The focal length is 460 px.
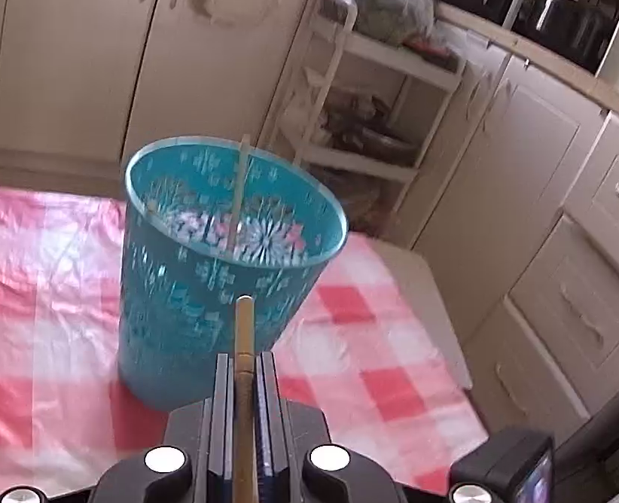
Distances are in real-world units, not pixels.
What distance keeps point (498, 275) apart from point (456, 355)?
0.976 ft

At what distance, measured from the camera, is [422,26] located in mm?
961

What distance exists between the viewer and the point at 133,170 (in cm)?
24.7

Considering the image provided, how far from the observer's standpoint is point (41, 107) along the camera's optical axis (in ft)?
3.335

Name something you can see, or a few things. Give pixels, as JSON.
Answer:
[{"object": "bin", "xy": [225, 288]}]

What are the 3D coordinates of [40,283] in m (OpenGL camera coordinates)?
(-0.223, -0.027, -0.340)

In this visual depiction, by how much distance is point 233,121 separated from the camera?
1.232 meters

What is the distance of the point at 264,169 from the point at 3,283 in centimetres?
23.4

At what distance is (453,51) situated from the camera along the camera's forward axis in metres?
1.099

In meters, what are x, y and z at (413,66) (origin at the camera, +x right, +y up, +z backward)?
(0.255, 0.427, -1.010)

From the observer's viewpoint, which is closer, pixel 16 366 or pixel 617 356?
pixel 16 366

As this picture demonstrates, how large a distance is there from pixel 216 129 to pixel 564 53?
1007 mm

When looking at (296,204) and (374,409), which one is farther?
(374,409)

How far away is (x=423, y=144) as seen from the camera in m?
1.207

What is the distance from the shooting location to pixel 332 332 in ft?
1.464

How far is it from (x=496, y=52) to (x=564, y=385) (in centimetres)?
76.6

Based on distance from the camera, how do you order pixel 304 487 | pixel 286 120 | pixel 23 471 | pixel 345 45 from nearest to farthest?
1. pixel 304 487
2. pixel 23 471
3. pixel 345 45
4. pixel 286 120

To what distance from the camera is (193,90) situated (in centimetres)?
113.4
